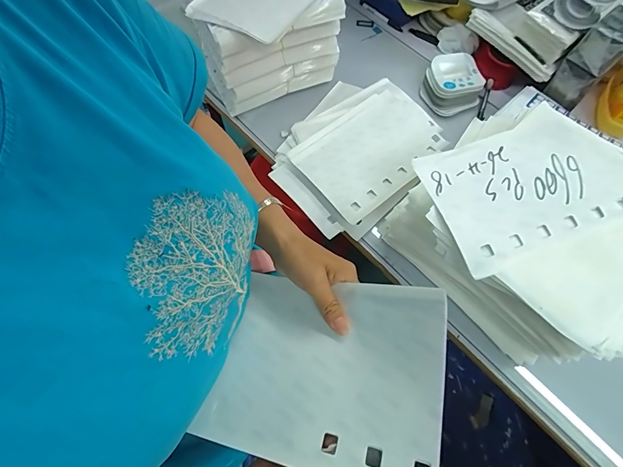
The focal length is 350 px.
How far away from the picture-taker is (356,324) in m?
0.338

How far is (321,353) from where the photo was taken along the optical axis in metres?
0.339

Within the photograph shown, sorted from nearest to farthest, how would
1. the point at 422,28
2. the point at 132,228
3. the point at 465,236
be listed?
1. the point at 132,228
2. the point at 465,236
3. the point at 422,28

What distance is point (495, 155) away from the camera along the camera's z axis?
1.477ft

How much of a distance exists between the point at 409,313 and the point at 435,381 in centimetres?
5.8

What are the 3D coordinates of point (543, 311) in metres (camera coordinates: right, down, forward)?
(0.251, 0.085, 0.380)

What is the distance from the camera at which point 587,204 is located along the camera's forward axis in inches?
16.47

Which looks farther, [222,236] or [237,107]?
[237,107]

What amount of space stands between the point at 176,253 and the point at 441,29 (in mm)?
758

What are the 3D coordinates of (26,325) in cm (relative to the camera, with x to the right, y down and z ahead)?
(-14.6, 4.7, 18.1)

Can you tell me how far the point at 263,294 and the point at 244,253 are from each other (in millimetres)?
90

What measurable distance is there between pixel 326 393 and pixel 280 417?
0.048m

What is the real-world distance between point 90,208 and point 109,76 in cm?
8.5

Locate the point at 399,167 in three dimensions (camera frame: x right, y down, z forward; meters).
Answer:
(0.153, -0.115, 0.611)

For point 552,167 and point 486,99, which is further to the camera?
point 486,99

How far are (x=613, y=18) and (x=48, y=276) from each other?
2.693 feet

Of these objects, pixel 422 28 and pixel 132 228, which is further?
pixel 422 28

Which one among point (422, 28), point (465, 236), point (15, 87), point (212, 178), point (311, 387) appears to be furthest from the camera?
point (422, 28)

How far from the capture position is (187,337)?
26.1 cm

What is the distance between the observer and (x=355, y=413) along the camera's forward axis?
0.998ft

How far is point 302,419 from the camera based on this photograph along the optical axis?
1.030ft

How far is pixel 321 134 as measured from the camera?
63.8 cm

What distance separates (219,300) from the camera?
288 mm
